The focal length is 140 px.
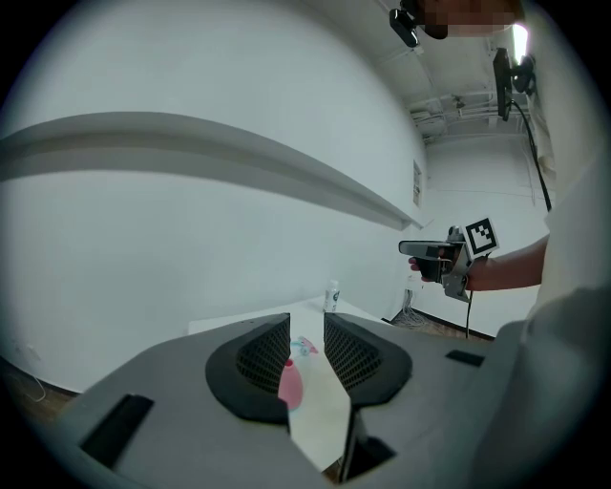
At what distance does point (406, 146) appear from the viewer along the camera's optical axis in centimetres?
124.5

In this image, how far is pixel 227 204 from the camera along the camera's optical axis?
0.543 m

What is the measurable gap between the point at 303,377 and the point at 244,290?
1.463 feet

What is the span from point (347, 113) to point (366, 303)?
62.39 inches

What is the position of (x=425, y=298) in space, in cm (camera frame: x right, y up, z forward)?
(184.8, -84.2, 181.8)

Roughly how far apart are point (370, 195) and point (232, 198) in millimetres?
903

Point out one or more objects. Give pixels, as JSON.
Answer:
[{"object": "pink cup", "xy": [289, 382]}]

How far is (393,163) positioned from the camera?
3.488ft

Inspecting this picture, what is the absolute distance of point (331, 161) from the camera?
0.638 m

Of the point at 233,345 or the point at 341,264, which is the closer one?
the point at 233,345

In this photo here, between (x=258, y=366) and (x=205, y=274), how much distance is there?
0.597 m

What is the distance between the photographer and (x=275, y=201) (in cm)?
66.9

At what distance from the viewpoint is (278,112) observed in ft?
1.451

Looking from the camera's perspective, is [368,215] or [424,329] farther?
[424,329]

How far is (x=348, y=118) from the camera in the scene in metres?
0.674

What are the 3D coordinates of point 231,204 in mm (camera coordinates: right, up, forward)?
(-319, 168, 552)

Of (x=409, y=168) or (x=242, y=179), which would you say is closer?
(x=242, y=179)

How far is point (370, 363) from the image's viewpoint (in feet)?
0.198
